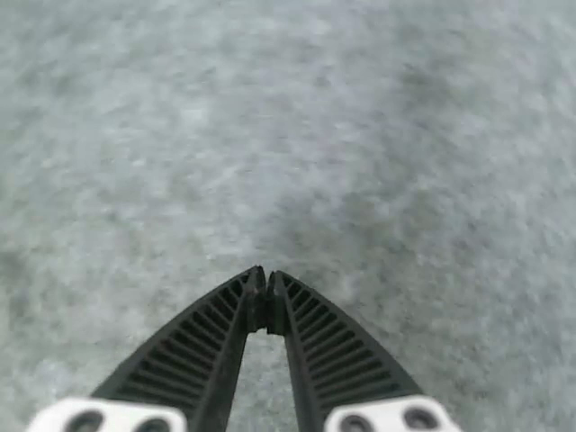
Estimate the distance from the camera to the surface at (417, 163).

154 millimetres

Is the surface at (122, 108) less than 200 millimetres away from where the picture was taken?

Yes

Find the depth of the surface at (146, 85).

156 millimetres

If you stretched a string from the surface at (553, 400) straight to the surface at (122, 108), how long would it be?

191 millimetres

